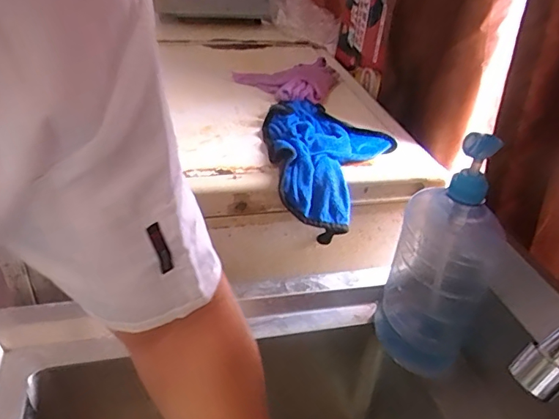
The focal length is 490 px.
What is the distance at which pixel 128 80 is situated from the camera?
224 millimetres

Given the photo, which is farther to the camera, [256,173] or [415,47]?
[415,47]

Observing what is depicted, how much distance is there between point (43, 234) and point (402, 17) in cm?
69.7

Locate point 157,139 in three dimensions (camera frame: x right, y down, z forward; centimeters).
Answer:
(-6.6, -3.8, 26.3)

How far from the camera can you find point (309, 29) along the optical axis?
1.130 m

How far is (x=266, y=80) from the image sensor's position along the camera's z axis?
879mm

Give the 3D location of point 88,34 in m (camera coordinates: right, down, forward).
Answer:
(-0.079, -0.072, 0.202)

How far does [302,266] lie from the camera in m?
0.734

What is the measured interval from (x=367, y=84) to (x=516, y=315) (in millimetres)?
580

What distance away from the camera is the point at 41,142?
0.678ft

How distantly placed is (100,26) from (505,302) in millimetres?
483

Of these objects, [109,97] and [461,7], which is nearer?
[109,97]

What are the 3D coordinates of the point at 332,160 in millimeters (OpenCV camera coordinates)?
(70, -66, 648)

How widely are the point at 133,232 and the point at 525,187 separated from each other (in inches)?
21.60

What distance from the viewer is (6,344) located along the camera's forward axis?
1.783 ft

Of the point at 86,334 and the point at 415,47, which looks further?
the point at 415,47

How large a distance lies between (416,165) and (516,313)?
308 millimetres

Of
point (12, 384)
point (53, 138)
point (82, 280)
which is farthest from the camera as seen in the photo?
point (12, 384)

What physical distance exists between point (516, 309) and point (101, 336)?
45.9 centimetres

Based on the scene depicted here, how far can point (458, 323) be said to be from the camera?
0.496 metres

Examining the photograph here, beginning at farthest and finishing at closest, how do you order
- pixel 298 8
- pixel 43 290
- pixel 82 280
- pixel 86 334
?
pixel 298 8, pixel 43 290, pixel 86 334, pixel 82 280

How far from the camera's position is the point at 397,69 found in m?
0.829

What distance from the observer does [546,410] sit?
1.642 ft
